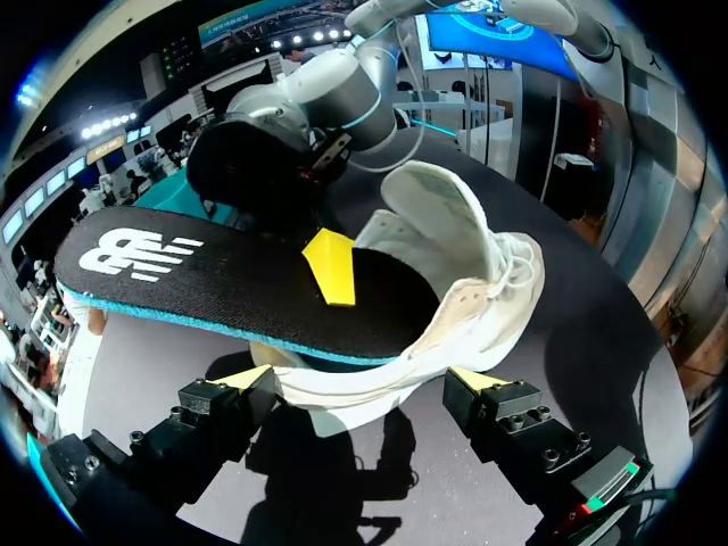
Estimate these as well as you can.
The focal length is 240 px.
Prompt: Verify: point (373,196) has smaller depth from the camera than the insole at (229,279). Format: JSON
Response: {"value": false}

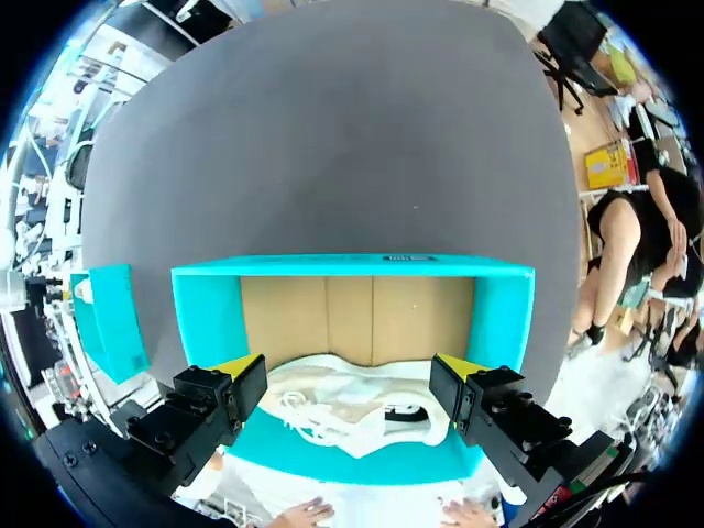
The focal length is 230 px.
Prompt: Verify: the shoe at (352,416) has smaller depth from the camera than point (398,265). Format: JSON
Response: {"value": false}

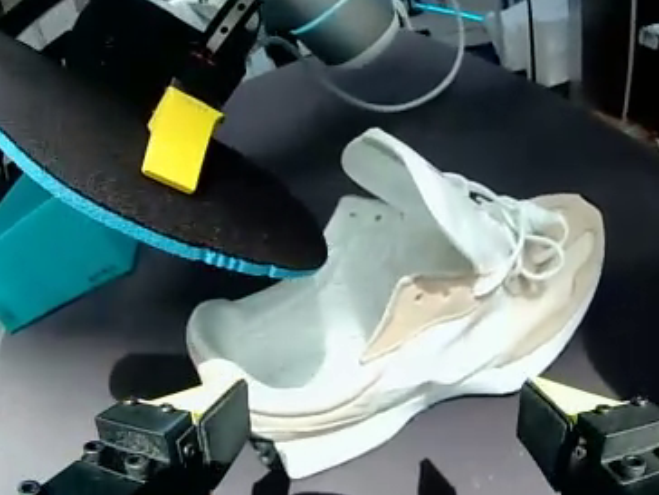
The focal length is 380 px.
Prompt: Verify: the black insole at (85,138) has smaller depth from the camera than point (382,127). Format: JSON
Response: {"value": true}

